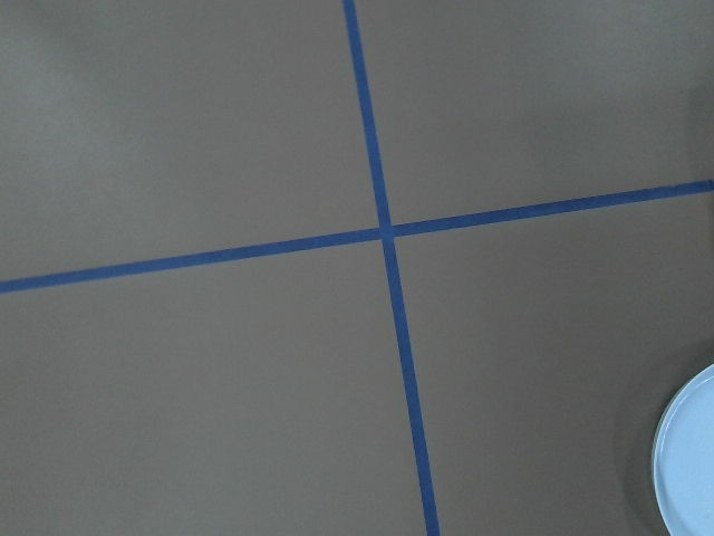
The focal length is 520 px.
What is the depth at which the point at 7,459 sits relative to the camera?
0.420 m

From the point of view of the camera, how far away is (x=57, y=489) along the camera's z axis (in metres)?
0.417

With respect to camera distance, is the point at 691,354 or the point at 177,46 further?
the point at 177,46

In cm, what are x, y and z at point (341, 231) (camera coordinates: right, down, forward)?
(-1.2, -3.2, 42.6)

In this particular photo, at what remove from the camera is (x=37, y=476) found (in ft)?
1.373

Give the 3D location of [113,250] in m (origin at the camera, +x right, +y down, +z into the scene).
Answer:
(-0.203, -0.016, 0.431)

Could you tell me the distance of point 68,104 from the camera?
0.443 metres

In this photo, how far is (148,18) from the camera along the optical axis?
1.464ft

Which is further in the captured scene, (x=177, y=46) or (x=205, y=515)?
(x=177, y=46)

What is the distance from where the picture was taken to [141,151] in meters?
0.437

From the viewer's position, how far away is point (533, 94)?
1.409 feet

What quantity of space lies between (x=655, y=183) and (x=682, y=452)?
0.696ft

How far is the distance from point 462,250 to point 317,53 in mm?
207

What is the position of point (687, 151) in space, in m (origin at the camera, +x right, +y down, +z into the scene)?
(0.269, -0.097, 0.420)

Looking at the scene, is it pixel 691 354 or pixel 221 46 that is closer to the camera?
pixel 691 354

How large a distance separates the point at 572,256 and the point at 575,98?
5.15 inches

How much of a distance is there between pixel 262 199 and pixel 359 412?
191 mm

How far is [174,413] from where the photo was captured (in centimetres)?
41.9

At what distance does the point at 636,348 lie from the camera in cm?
41.1

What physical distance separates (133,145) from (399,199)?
0.753 ft

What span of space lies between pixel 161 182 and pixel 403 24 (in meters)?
0.244
